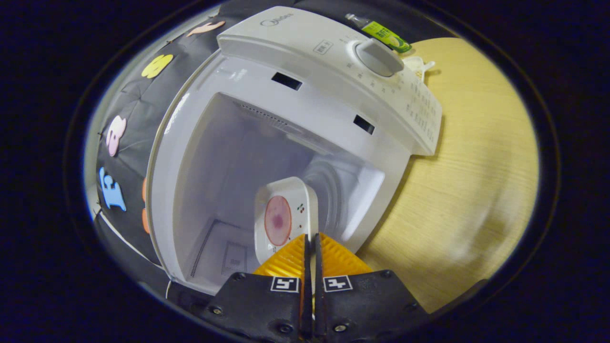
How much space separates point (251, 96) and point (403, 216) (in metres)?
0.21

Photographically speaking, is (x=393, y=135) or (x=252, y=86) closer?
(x=252, y=86)

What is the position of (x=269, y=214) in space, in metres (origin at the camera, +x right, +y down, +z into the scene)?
(-0.055, 0.066, 0.215)

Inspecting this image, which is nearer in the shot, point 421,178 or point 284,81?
point 284,81

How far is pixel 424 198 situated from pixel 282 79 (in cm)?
19.3

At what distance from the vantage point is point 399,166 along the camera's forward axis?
0.15 metres

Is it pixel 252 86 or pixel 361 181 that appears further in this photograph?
pixel 361 181

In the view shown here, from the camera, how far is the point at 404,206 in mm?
153

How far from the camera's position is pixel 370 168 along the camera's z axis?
16.3cm

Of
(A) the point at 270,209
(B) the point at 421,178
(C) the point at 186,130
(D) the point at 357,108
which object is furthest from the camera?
(A) the point at 270,209

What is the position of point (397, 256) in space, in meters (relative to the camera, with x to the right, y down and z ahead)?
(0.103, 0.105, 0.126)

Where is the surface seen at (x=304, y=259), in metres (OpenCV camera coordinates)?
(-0.002, 0.070, 0.096)

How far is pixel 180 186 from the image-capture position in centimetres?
10.5

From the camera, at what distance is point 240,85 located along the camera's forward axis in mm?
90

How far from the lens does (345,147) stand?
13.2 centimetres

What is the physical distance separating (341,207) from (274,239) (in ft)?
0.34

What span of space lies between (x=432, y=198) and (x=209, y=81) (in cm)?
24.4

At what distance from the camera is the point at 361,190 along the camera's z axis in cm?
16.9

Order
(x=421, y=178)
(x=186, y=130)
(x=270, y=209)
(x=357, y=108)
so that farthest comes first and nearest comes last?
(x=270, y=209)
(x=421, y=178)
(x=357, y=108)
(x=186, y=130)

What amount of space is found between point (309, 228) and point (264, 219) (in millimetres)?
109

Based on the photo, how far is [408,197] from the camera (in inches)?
6.02

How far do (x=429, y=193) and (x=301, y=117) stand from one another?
6.28 inches

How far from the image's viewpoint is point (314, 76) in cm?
9.3
